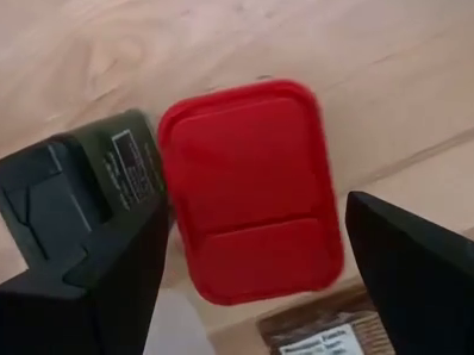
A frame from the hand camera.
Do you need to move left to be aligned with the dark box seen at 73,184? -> Yes
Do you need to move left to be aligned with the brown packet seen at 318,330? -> No
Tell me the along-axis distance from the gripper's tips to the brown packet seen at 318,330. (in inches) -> 2.4 in in the pointing direction.
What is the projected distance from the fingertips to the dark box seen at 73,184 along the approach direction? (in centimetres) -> Around 0.8 cm forward.
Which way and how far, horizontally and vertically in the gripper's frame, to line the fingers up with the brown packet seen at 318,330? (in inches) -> Shift 1.7 in right and 4.2 in down.
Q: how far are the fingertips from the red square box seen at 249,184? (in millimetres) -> approx 8 mm
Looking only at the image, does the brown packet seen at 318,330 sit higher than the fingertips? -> No.
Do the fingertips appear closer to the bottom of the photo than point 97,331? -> No.
